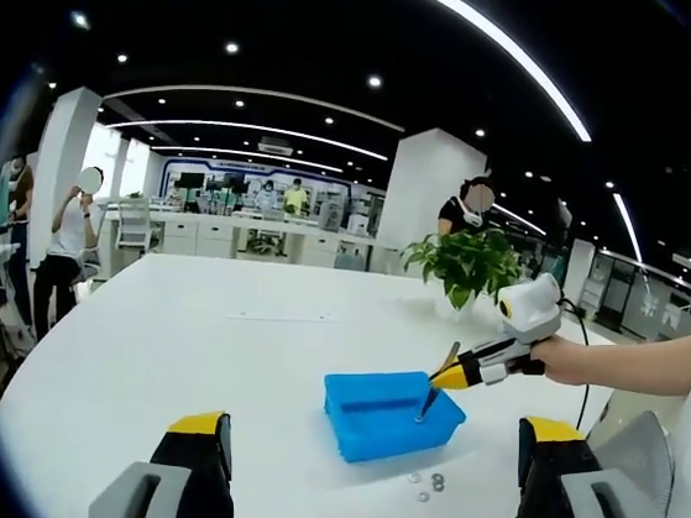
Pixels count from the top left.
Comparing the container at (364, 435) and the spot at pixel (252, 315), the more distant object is the spot at pixel (252, 315).
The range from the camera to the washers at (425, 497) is 184 mm.
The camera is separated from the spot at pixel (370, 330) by 629 mm.
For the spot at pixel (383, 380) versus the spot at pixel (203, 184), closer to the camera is the spot at pixel (383, 380).
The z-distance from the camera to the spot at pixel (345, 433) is 230 mm.
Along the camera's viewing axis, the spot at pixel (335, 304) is 764 mm out.
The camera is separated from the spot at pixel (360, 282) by 1079 mm.
